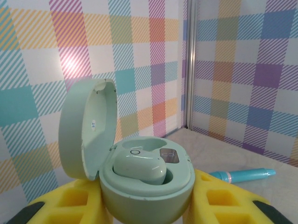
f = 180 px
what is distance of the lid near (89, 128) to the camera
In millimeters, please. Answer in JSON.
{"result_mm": 86}
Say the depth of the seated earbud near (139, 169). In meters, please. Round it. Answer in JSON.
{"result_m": 0.07}
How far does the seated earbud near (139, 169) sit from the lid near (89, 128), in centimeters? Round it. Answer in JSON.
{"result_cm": 3}
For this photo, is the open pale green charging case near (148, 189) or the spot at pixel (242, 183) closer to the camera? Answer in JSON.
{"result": "open pale green charging case near (148, 189)"}
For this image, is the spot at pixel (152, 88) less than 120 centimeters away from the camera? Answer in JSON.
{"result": true}
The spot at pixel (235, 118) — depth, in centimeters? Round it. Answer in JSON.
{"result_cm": 83}
